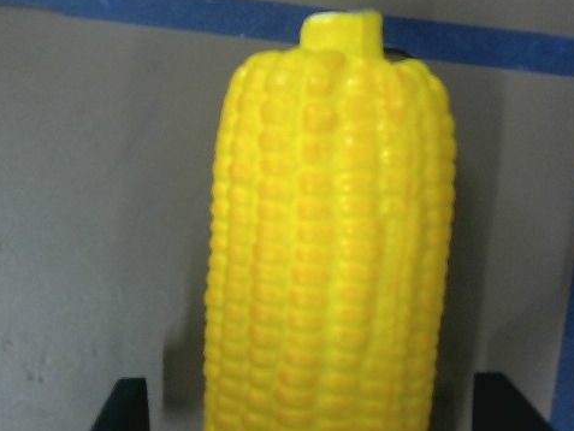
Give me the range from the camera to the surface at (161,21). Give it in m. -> Approximately 0.140 m.
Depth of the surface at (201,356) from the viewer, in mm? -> 152 mm from the camera.
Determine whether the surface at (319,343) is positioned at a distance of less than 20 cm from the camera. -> Yep
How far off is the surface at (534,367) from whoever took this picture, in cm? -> Looks like 15.3 cm.
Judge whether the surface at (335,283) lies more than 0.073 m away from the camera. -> Yep
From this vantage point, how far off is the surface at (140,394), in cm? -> It's 13.9 cm away.
